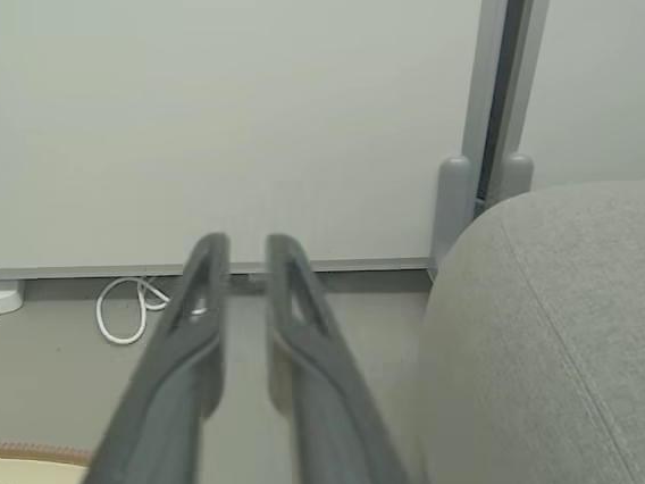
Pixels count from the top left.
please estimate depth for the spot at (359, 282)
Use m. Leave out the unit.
0.916
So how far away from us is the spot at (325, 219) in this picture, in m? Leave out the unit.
0.790
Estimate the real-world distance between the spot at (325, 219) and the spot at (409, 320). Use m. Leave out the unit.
0.198
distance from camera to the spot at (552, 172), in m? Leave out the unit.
0.774
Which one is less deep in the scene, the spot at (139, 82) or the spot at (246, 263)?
spot at (139, 82)
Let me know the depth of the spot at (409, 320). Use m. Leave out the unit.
0.842
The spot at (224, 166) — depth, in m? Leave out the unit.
0.735
